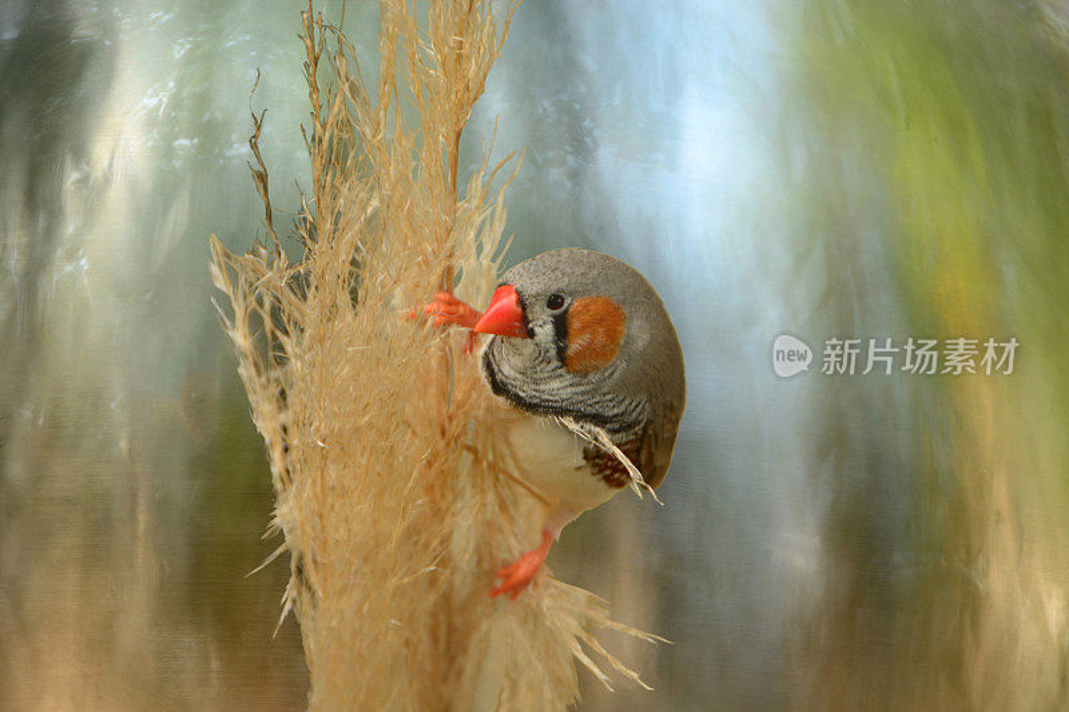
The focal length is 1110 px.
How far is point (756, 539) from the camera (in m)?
0.30
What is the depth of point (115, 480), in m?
0.29
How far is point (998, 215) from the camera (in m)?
0.33
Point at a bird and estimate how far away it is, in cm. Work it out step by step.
Position in the image: (576, 381)
Edge pixels: (528, 584), (571, 247)
Apparent size = sqrt((571 - 528)^2 + (584 - 247)^2) = 340 px
Actual size: about 6.8 cm
Depth = focal length * actual size / apparent size = 1110 * 6.8 / 340 = 22.2 cm
